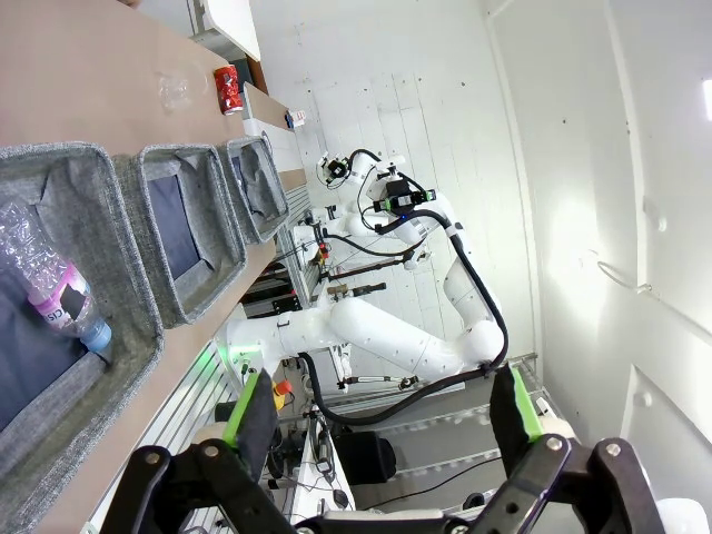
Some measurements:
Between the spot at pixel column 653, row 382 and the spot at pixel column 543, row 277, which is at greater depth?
The spot at pixel column 543, row 277.
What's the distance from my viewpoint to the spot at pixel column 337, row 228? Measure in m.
Roughly 2.27m.
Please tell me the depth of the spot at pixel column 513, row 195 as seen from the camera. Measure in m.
Roughly 3.54m.
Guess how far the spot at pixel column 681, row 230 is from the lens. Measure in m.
Roughly 1.62m.
